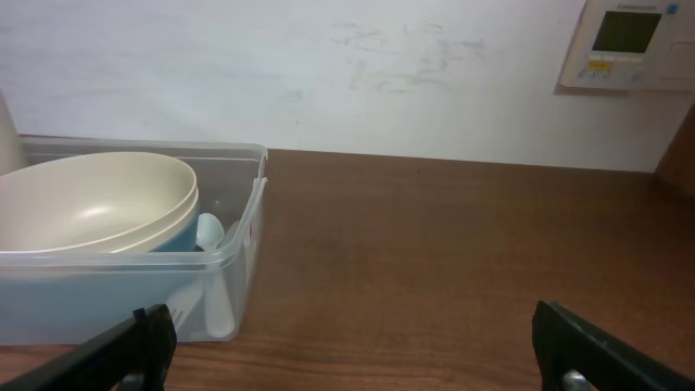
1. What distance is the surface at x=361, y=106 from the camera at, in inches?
23.3 inches
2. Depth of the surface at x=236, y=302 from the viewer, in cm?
26.5 centimeters
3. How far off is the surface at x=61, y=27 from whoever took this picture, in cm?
53.7 centimeters
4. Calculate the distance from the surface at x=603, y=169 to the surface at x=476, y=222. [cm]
35.7 centimeters
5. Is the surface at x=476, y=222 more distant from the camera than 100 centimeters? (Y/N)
N
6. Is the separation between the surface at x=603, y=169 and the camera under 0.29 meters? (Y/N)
N
